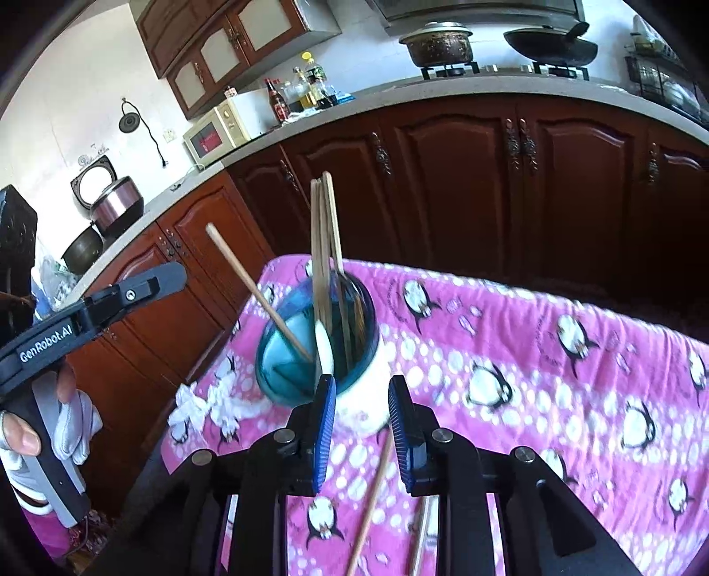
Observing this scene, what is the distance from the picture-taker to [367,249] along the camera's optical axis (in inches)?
43.32

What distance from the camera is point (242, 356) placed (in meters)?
0.419

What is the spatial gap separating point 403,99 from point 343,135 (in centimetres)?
24.6

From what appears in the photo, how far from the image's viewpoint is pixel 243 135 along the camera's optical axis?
1072mm

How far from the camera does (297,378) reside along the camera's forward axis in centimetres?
25.3

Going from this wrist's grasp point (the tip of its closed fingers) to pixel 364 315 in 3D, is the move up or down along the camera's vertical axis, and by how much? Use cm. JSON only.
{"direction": "up", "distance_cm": 3.6}

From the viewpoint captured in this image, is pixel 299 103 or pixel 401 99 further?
pixel 299 103

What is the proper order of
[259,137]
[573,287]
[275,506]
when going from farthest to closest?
[259,137] > [573,287] > [275,506]

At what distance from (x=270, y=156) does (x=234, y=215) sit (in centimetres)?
37.6

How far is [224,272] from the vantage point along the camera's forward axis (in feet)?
3.843

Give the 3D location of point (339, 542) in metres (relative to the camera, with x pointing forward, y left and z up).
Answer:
(0.197, 0.018, -0.221)

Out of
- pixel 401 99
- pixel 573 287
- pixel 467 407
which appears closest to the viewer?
pixel 467 407

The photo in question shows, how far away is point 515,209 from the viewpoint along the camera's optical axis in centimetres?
67.4

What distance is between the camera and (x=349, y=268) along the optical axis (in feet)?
1.333

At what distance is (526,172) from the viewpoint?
57.0 cm

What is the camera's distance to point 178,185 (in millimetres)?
945

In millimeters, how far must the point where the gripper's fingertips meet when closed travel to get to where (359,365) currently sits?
72

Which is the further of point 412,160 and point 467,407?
point 412,160

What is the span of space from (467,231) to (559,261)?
0.336m

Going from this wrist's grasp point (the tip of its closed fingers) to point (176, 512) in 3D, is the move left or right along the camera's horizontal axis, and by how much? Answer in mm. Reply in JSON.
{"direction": "left", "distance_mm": 49}

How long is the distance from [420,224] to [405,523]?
880 mm

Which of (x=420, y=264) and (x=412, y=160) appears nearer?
(x=412, y=160)

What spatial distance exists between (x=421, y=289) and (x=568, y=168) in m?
0.624

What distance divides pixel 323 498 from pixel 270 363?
0.152m

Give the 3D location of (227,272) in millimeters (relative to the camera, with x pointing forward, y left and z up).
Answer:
(1184, 618, 203)

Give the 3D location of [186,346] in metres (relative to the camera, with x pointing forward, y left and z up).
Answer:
(1.055, 0.771, -0.143)

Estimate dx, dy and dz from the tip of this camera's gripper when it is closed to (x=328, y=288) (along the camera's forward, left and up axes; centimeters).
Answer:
(12.2, 2.8, 6.1)
